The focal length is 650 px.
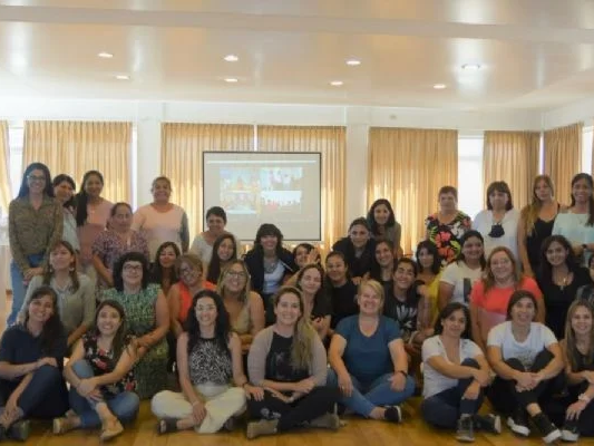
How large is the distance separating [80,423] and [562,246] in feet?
10.4

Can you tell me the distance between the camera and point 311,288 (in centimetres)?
437

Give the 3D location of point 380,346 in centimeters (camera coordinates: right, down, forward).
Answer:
(52, 77, 409)

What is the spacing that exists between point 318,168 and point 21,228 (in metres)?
6.05

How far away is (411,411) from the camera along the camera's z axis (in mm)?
4170

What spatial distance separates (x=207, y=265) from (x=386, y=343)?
5.30ft

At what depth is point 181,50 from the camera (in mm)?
6264

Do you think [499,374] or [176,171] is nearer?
[499,374]

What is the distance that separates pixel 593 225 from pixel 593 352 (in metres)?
1.18

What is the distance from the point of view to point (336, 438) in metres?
3.68

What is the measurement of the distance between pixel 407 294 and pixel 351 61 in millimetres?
2952

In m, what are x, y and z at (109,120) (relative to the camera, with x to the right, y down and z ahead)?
(-2.76, -1.51, 9.76)

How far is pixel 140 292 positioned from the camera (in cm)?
432

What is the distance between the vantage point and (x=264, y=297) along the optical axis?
193 inches

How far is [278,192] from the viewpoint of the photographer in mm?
10092

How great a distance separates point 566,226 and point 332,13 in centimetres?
236

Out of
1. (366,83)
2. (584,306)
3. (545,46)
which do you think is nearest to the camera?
(584,306)

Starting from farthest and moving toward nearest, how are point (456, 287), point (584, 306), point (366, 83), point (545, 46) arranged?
point (366, 83) > point (545, 46) > point (456, 287) > point (584, 306)

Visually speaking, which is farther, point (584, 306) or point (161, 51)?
point (161, 51)

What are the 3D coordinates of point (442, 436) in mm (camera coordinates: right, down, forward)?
(834, 1219, 3714)

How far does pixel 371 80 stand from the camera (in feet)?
25.2

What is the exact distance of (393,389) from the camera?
392cm

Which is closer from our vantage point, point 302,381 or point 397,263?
point 302,381
